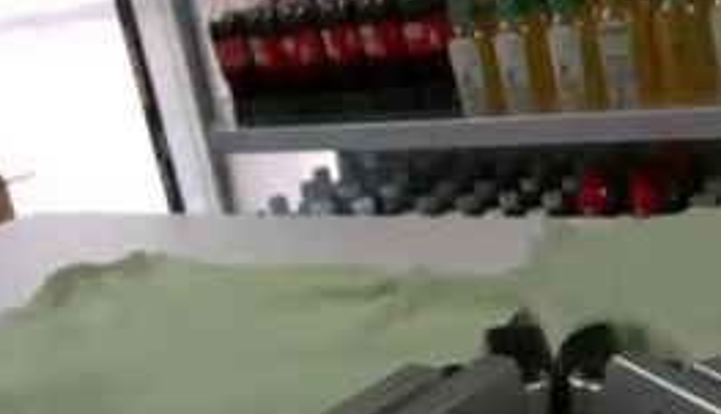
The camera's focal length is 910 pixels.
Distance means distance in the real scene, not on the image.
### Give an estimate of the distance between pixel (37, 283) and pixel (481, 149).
approximately 2.9 ft

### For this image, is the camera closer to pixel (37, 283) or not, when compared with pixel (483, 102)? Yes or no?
yes

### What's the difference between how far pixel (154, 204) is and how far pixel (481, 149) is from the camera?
approximately 3.9 ft

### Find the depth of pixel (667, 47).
approximately 3.4 ft

